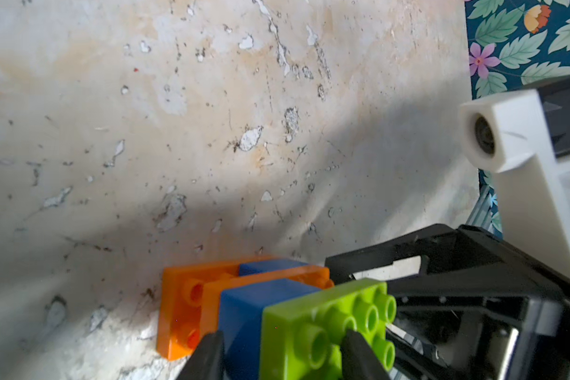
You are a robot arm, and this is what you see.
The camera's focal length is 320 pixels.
For alignment with the blue brick @ (246,321), the direction of travel is left.
The green brick @ (306,323) is located 0.02 meters from the end effector's fingertips.
